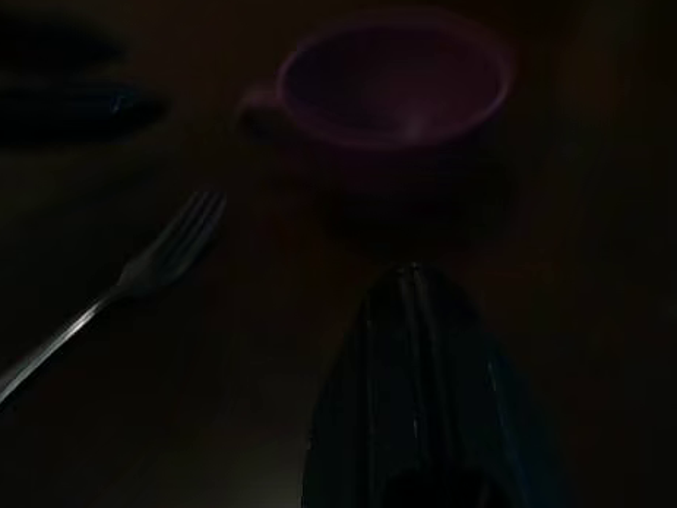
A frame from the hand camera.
farther target (the surface at x=559, y=281, the surface at x=549, y=172): surface at x=549, y=172
farther target (the surface at x=565, y=8, the surface at x=569, y=271): surface at x=565, y=8
estimated 3D distance, the surface at x=559, y=281 to the surface at x=519, y=202 (millimeters): 51
real distance the surface at x=18, y=273 to the surface at x=549, y=172 (millimeters): 272
distance between the surface at x=103, y=322 and the surface at x=569, y=271 (millimeters): 211
